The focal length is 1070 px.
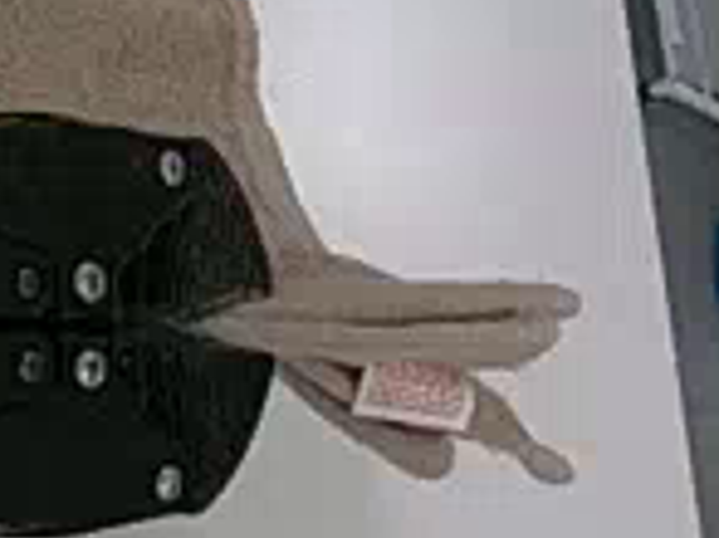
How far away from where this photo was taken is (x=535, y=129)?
489 millimetres

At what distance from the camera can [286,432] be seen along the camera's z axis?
1.165 feet

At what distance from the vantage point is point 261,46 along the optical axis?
16.20 inches

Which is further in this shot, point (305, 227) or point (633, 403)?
point (633, 403)

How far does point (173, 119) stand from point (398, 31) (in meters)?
0.133

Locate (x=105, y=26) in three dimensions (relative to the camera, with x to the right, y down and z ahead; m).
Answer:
(-0.073, -0.073, 0.352)

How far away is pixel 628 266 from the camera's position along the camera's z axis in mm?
495

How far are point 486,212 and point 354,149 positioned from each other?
0.065m

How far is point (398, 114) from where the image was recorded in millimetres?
440

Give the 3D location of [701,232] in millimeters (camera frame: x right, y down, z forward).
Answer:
(688, -78, 2075)

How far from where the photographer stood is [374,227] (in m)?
0.412

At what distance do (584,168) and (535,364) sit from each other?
0.375 ft

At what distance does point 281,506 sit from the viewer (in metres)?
0.345

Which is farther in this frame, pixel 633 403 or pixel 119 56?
pixel 633 403

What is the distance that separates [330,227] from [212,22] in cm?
7.9

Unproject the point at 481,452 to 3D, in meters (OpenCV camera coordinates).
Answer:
(0.046, 0.069, 0.402)

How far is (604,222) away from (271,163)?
190 mm

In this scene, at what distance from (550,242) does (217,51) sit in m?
0.170

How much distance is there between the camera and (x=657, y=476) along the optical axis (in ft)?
1.495

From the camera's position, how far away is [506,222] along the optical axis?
455mm

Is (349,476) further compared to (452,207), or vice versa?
(452,207)
